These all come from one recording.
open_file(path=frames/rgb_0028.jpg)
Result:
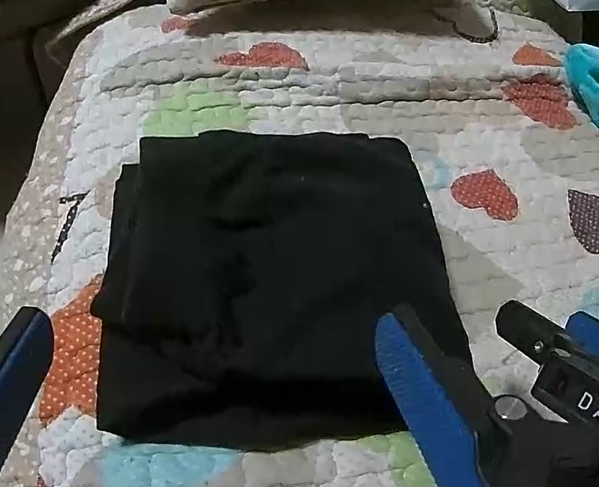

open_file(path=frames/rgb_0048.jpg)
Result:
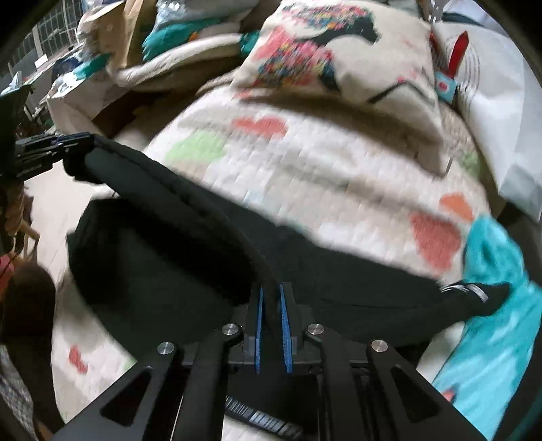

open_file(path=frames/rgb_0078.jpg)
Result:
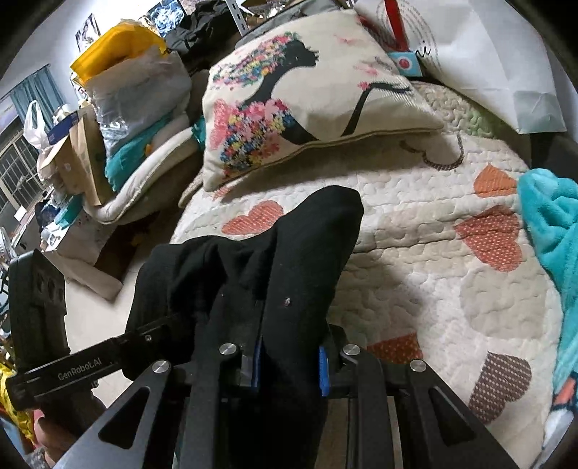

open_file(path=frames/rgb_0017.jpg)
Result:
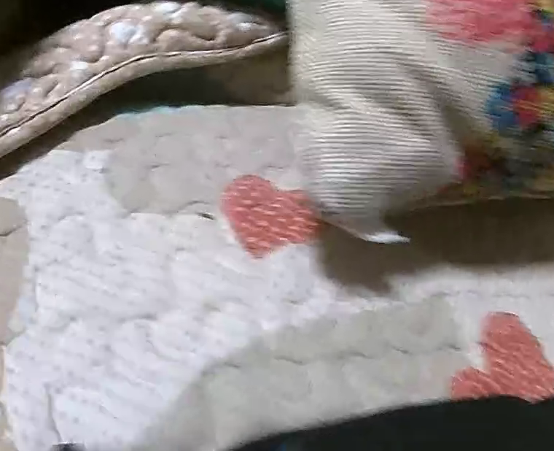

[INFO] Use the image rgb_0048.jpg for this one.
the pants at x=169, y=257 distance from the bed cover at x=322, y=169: 21 centimeters.
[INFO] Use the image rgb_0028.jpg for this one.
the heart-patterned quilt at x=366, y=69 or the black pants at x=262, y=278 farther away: The heart-patterned quilt.
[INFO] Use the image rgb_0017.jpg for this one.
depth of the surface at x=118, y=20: 20 centimeters.
